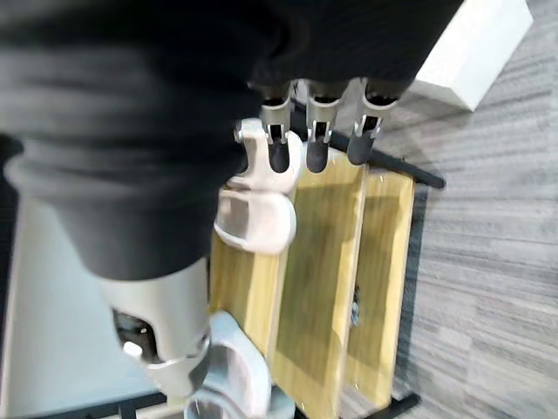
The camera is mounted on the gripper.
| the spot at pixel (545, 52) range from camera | 53cm |
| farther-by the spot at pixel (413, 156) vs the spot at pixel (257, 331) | 28cm |
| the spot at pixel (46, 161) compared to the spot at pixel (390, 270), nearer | the spot at pixel (46, 161) |
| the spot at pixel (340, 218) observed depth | 56cm |
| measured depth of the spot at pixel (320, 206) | 60cm |
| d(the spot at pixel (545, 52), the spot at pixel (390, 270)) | 54cm |
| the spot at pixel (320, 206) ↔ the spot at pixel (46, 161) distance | 57cm |
